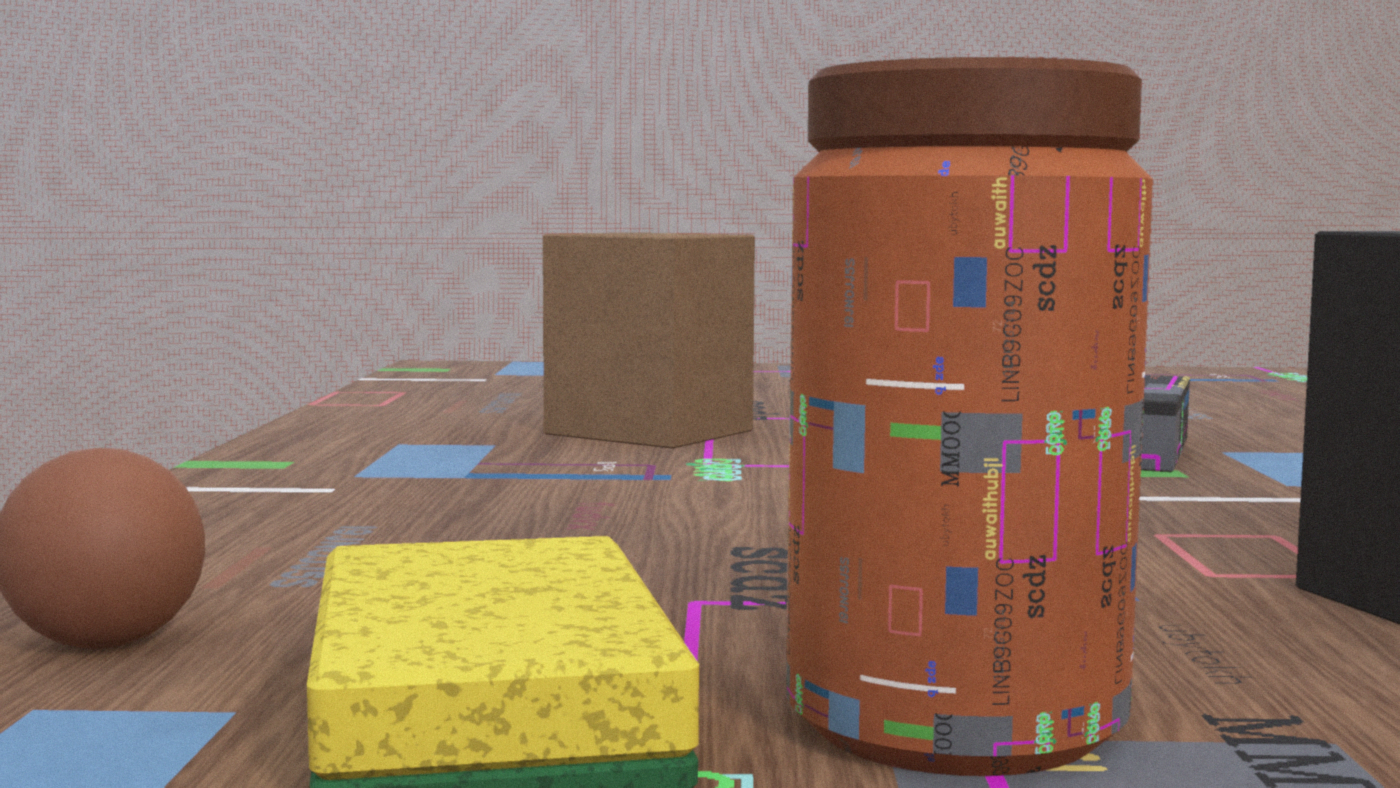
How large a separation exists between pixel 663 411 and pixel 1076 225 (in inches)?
15.57

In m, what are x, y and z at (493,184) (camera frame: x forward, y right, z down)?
(3.602, -0.480, -0.487)

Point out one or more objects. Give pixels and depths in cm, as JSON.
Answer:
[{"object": "jar", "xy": [967, 410], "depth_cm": 26.6}, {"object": "ball", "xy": [99, 548], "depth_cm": 33.5}]

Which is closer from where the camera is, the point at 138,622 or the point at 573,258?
the point at 138,622

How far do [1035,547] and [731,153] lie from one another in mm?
3529

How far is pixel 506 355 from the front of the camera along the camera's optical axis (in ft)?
12.00

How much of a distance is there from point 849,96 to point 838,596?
0.294 feet

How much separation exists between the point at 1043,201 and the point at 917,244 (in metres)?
0.02

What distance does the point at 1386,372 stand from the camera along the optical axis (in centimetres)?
38.4

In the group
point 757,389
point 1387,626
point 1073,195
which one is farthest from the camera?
point 757,389

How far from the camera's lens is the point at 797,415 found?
29.1 centimetres

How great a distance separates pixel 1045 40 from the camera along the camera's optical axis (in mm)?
3930

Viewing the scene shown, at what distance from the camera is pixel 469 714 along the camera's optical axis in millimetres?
261

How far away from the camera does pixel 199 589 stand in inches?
16.16

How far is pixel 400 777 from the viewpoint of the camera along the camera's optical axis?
26.1cm

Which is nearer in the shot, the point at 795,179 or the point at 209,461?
the point at 795,179

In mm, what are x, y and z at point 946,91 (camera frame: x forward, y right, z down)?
(263, 42, -51)

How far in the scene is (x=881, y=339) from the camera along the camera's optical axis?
27.0cm
